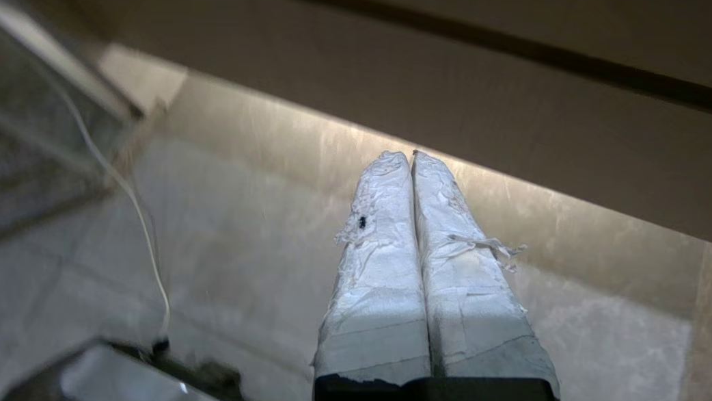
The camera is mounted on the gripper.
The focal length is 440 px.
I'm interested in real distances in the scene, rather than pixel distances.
**Please compute the straight-line distance between pixel (x=95, y=215) and pixel (x=119, y=363).**
~45.4cm

**Next, the distance between pixel (x=234, y=44) and pixel (x=359, y=82).**
~19.0cm

**What is the range offset of pixel (x=185, y=352) behind pixel (x=359, y=82)?**
~24.3cm

**Pixel (x=119, y=363) — depth?**
~58.9cm

**Find how much deeper pixel (x=234, y=44) is than pixel (x=300, y=20) in this image.**
~12.1cm

**What's the distance to pixel (x=74, y=315) from the camera position?**
~86.3cm

